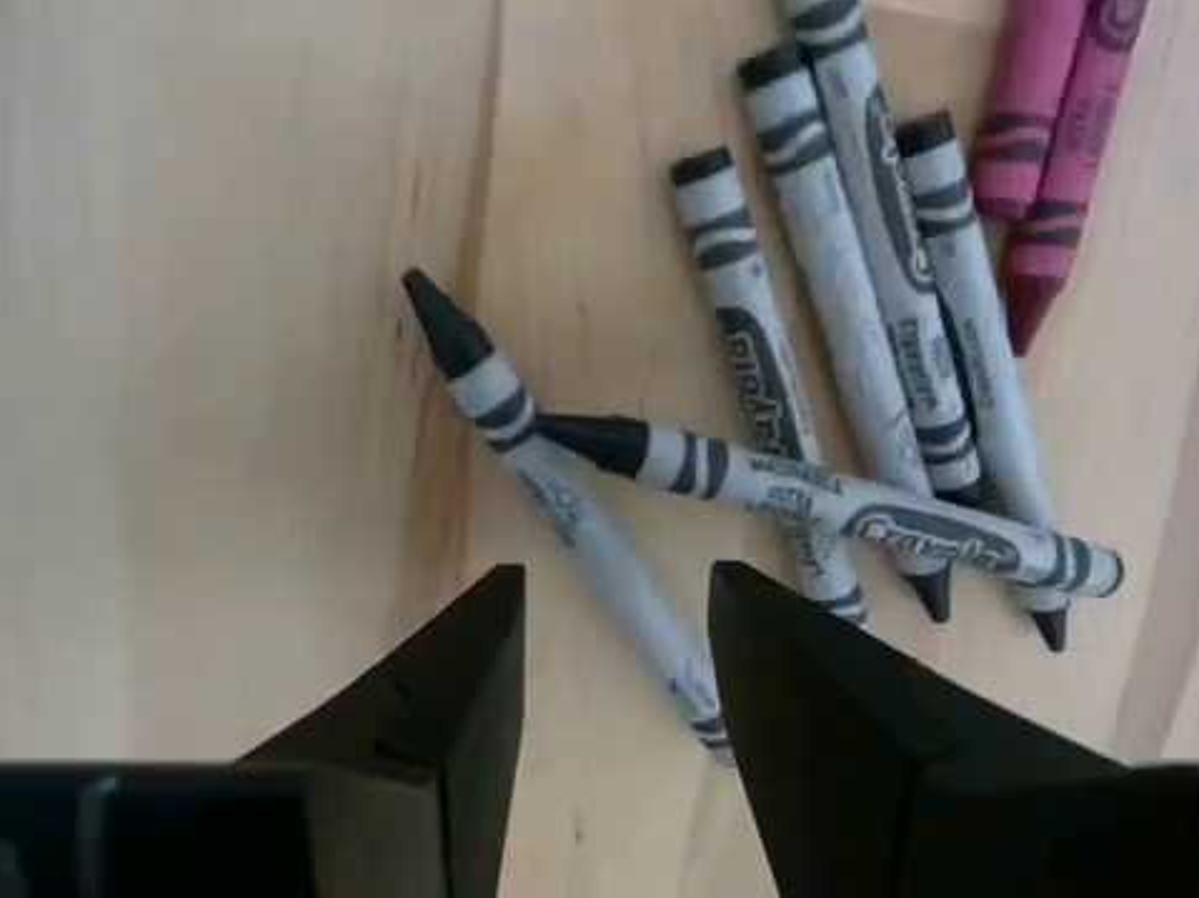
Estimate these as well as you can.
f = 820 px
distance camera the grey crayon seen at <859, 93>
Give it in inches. Around 4.1 in.
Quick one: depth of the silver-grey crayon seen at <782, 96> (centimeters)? Roughly 10.2 cm from the viewpoint.
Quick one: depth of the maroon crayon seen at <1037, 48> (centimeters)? 10.7 cm, roughly.
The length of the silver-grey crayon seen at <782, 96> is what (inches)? My estimate is 2.5 in.
